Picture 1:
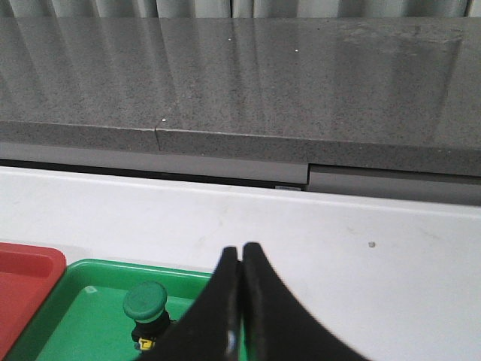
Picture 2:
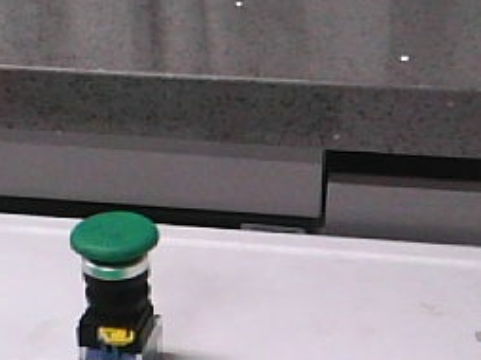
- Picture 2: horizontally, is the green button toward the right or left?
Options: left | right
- left
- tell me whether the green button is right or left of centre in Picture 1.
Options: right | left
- left
